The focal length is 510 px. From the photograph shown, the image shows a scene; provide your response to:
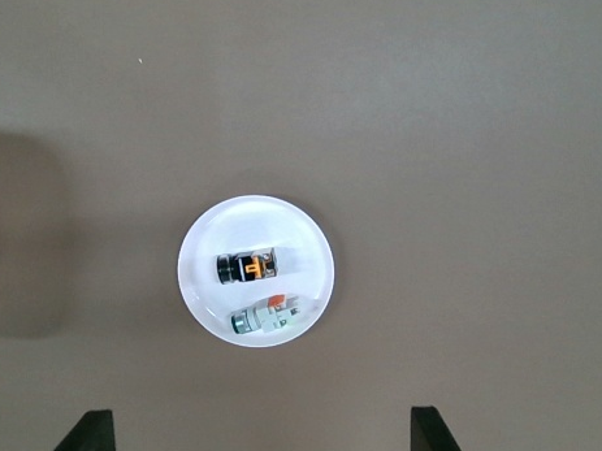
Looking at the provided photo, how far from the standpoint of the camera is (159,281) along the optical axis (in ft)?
2.017

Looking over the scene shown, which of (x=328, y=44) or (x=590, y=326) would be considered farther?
(x=590, y=326)

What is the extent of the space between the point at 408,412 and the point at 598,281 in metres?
0.279

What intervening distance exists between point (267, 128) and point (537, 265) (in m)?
0.358

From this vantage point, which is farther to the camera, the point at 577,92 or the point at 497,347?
the point at 497,347

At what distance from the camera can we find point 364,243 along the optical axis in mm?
600

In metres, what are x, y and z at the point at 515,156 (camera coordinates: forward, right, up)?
(0.579, 0.246, 0.079)

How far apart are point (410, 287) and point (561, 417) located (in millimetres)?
258

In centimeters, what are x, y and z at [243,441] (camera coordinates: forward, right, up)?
(64.5, -7.4, -28.0)

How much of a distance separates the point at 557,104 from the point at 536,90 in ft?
0.095

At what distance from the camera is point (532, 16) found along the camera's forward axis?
554 millimetres

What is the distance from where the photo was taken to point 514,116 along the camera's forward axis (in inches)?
22.52

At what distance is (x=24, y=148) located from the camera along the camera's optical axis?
1.948 ft

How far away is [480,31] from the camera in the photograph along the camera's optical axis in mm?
559

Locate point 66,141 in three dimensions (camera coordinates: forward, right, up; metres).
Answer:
(0.591, -0.277, 0.100)

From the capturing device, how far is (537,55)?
0.561 metres

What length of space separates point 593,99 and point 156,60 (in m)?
0.495

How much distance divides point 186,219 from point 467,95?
354mm

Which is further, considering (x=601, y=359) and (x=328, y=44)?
(x=601, y=359)

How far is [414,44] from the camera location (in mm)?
563

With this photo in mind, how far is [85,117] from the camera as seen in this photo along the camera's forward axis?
58.6 cm
